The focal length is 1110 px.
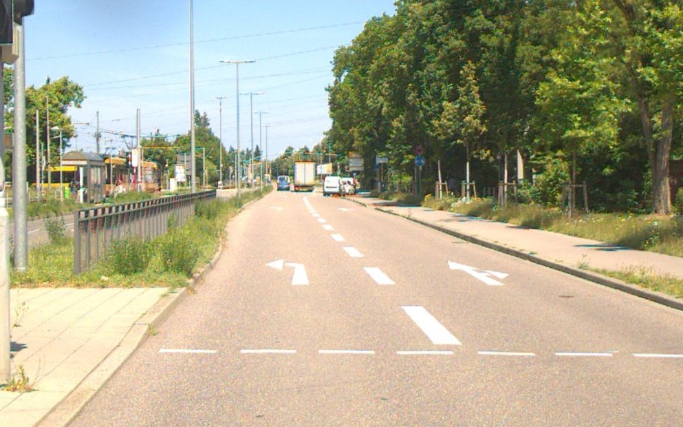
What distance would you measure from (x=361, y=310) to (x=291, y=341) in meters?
2.65

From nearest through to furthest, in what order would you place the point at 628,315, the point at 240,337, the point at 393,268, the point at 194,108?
1. the point at 240,337
2. the point at 628,315
3. the point at 393,268
4. the point at 194,108

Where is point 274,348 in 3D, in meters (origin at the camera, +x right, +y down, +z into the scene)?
(-0.61, 1.15, 10.01)

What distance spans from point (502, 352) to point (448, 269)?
9140 millimetres

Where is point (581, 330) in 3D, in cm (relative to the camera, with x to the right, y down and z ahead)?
(244, 113, 1139)

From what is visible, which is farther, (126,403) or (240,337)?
(240,337)

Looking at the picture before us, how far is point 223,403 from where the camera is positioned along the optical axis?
756 cm

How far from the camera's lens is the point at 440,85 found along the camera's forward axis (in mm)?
59307

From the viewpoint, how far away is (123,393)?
25.7ft

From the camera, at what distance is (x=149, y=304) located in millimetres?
12434

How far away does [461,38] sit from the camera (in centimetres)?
5928

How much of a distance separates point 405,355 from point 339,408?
2184mm

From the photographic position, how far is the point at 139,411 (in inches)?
284

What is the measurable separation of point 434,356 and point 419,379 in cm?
114

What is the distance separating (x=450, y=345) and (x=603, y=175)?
113 ft

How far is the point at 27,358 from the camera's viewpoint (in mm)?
8924

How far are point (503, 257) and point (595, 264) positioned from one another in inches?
165

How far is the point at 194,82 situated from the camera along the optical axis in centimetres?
4152

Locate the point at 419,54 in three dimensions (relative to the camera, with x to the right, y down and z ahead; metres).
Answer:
(4.45, -8.68, 63.26)

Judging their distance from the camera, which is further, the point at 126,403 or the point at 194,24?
the point at 194,24

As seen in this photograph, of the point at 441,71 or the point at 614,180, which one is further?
the point at 441,71

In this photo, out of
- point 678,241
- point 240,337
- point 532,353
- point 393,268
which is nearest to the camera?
point 532,353

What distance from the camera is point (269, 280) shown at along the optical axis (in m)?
16.7
